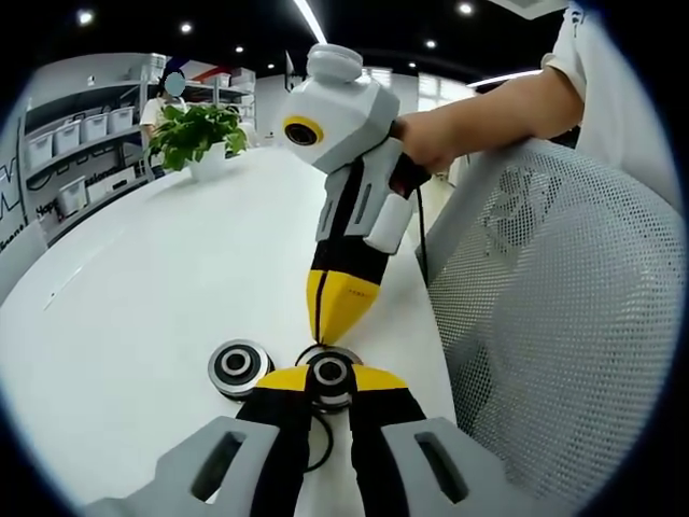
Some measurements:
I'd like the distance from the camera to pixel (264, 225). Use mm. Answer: 333
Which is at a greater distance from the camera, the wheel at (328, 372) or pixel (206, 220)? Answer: pixel (206, 220)
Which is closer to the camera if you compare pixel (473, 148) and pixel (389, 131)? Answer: pixel (389, 131)
